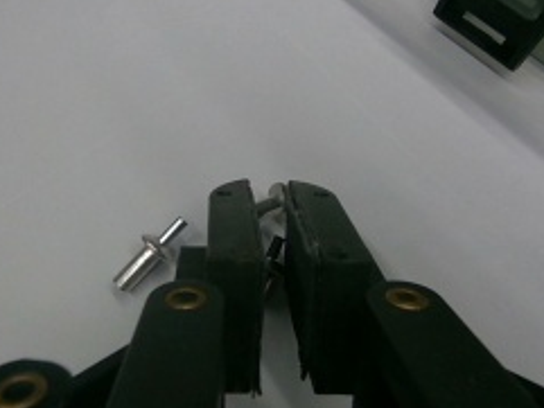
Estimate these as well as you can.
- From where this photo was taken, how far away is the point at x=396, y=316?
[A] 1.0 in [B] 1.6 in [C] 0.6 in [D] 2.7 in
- D
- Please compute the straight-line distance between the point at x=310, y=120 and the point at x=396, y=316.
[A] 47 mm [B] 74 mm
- B
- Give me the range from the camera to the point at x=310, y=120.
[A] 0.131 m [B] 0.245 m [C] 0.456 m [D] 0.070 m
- A
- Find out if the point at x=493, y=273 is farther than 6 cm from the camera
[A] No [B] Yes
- B
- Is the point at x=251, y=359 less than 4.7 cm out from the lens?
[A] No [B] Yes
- A
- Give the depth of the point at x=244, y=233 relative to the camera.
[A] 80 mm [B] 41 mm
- A
